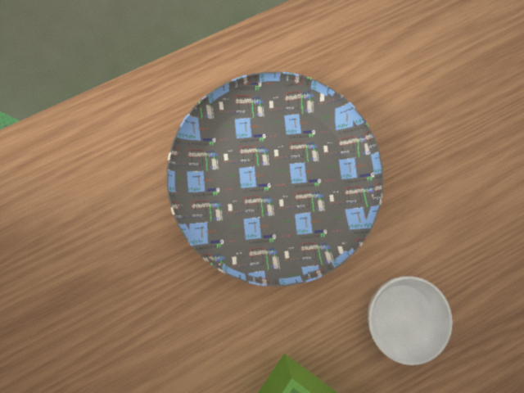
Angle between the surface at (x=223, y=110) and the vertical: 62 deg
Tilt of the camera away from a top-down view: 7 deg
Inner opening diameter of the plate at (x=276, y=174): 0.227 m
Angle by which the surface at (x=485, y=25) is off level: 0 deg
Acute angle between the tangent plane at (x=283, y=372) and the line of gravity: 0 deg
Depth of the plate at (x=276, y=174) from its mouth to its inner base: 0.023 m
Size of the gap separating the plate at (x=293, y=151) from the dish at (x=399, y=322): 0.050 m
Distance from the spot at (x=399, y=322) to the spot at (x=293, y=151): 0.225 m
